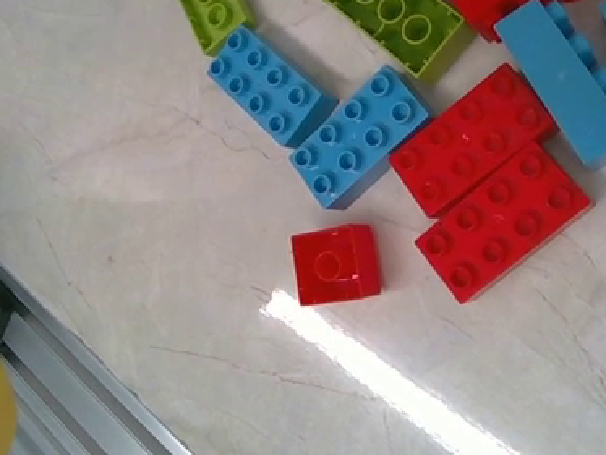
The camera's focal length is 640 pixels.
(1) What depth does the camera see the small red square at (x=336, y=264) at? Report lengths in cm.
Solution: 28 cm, roughly.
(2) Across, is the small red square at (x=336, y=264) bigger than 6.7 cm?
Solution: No.
